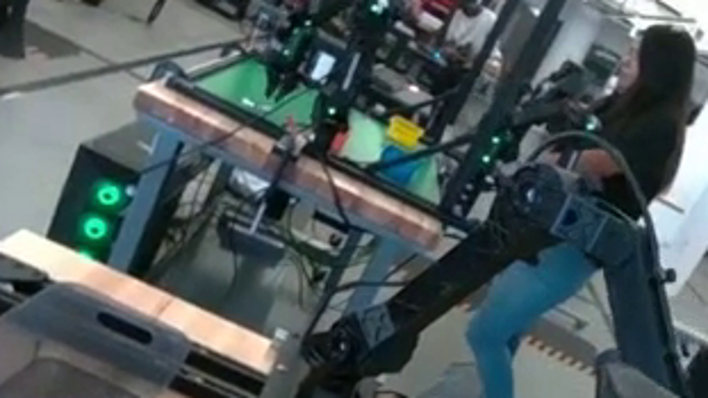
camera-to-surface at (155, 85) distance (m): 1.85
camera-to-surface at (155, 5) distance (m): 5.74
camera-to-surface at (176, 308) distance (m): 0.94
